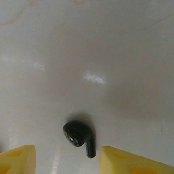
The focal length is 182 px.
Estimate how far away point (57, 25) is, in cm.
8.3
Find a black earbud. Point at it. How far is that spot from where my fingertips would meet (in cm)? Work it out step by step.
Where the fingertips would meet: at (67, 153), depth ≈ 9.4 cm
Black earbud: at (79, 136), depth ≈ 10.9 cm
Ahead = object depth - fingertip depth = 10.9 - 9.4 = 1.5 cm
Right of the fingertips ≈ 0.7 cm
Down from the fingertips ≈ -0.5 cm
Distance = √(ahead² + right² + down²) = √(1.5² + 0.7² + (-0.5)²) = 1.7 cm
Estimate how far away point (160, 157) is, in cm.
11.8
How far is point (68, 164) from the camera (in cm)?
14.3
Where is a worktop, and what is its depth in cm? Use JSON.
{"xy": [103, 34], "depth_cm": 8.1}
